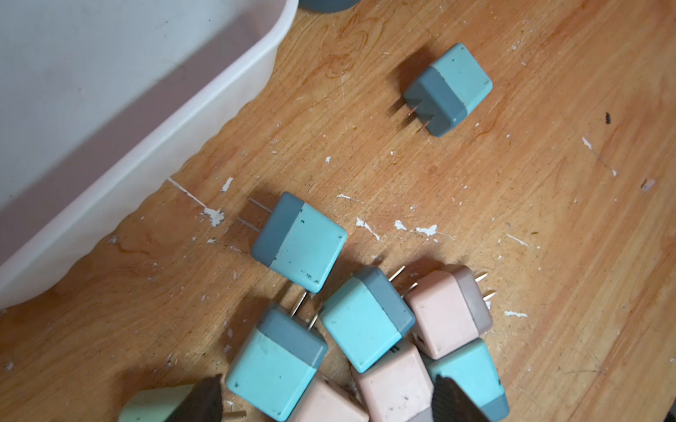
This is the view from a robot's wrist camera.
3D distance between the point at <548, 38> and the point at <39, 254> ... 36 cm
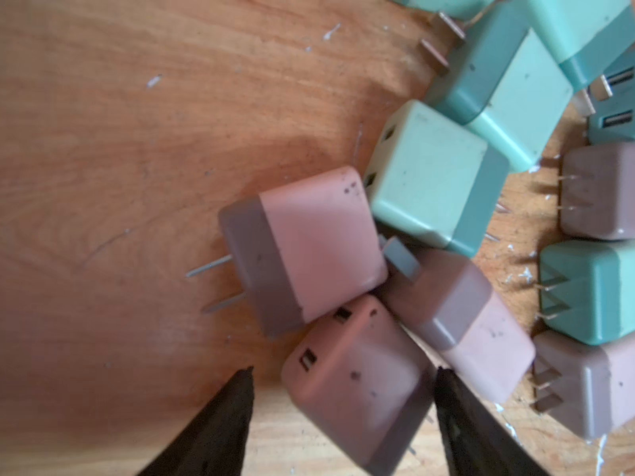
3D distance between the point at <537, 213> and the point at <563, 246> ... 2 cm
